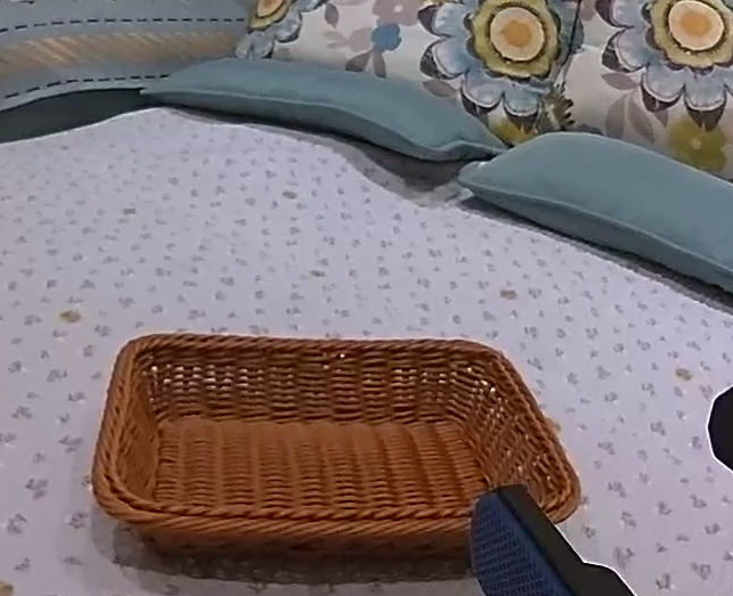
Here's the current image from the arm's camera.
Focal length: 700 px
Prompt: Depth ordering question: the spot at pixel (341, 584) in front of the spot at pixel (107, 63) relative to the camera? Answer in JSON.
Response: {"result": true}

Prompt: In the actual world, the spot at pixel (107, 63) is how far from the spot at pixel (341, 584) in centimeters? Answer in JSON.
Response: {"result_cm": 115.2}

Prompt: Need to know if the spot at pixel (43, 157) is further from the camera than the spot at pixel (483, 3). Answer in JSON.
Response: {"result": false}

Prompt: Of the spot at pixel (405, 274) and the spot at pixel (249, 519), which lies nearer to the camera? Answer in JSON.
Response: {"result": "spot at pixel (249, 519)"}

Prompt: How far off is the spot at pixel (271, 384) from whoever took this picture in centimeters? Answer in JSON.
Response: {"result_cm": 51.6}

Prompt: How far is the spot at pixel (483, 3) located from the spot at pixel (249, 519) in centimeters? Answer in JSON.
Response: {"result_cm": 108.8}

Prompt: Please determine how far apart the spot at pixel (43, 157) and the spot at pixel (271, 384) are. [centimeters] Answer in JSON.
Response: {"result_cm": 70.6}

